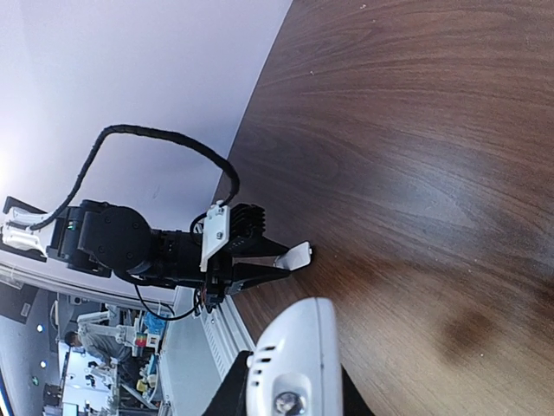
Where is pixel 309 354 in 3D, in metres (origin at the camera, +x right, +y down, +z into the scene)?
(0.007, 0.037, 0.068)

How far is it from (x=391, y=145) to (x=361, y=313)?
0.163 meters

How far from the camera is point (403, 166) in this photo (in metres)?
0.252

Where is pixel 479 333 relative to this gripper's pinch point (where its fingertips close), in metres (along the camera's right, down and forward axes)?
(0.132, 0.031, 0.061)

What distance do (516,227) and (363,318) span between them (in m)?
0.154

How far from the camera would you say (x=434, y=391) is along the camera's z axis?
6.52 inches

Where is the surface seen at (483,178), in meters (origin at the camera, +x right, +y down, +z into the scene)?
(0.149, -0.020, 0.180)

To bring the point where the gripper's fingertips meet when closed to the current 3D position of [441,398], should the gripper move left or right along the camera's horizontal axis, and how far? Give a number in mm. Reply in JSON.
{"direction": "right", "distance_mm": 113}

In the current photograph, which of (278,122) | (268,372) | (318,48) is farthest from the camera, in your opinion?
(278,122)

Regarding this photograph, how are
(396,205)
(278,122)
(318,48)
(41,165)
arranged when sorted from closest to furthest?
(396,205), (318,48), (278,122), (41,165)

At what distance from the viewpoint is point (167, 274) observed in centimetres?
29.7

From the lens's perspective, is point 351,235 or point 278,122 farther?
point 278,122

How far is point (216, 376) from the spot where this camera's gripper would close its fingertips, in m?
0.473

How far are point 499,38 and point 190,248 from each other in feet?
1.210

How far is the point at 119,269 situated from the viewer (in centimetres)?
22.1

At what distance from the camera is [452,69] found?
0.219 metres

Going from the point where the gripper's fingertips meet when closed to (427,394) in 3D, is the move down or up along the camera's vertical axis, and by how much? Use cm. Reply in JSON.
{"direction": "down", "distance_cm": 8.5}

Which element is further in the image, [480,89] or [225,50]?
[225,50]

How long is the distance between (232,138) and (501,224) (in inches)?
26.86

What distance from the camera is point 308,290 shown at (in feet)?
1.066

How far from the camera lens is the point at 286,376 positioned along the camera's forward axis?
0.210 feet

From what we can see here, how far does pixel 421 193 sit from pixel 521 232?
0.309 ft

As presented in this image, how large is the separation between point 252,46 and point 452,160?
2.157 ft

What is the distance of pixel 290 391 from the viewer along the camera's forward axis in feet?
0.201

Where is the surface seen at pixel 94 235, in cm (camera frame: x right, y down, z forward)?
(-16.2, 2.5, 21.9)

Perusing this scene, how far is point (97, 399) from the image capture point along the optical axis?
2.662 meters

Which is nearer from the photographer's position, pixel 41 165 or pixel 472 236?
pixel 472 236
